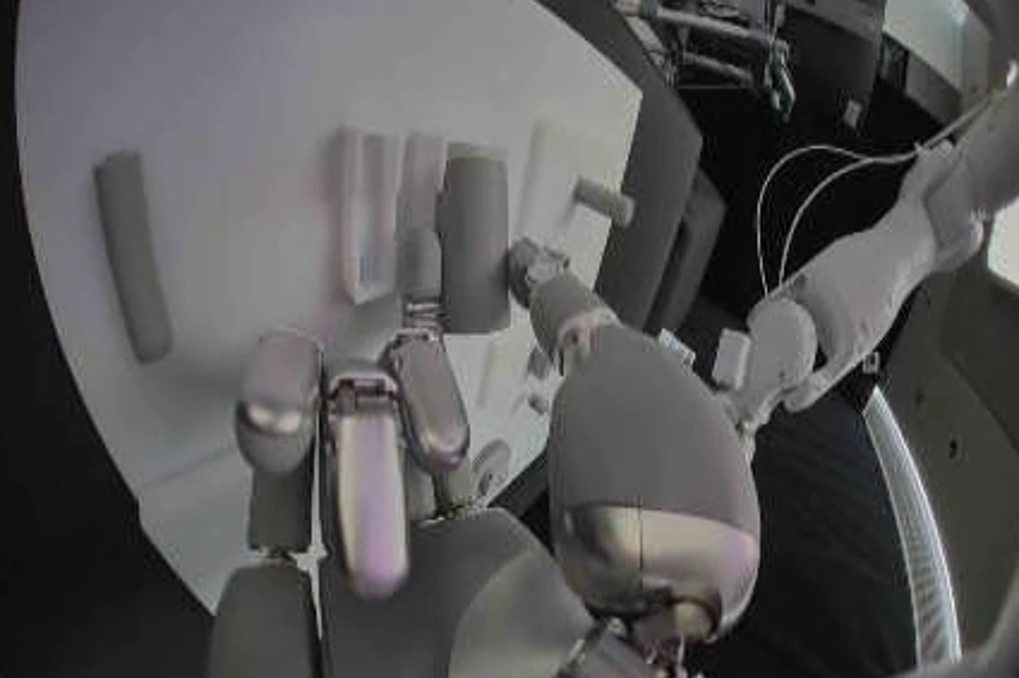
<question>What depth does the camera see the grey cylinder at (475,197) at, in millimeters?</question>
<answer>about 125 mm</answer>
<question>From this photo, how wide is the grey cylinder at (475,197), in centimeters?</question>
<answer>about 2.6 cm</answer>
